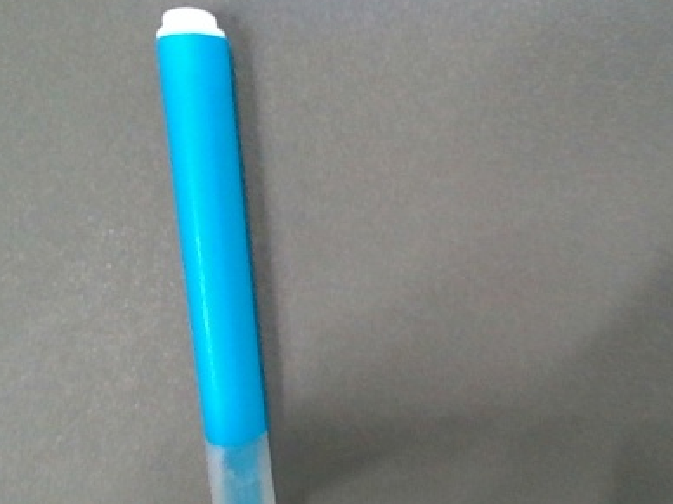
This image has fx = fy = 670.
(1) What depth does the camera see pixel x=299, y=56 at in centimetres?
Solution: about 16.1 cm
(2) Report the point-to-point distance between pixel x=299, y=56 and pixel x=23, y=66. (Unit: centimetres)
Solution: about 6.6 cm
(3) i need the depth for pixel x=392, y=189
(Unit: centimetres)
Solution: about 16.1 cm
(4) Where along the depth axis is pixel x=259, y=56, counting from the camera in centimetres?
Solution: about 16.2 cm
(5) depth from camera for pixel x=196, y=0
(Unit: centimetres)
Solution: about 16.3 cm
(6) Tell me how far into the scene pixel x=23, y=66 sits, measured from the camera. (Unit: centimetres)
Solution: about 16.9 cm
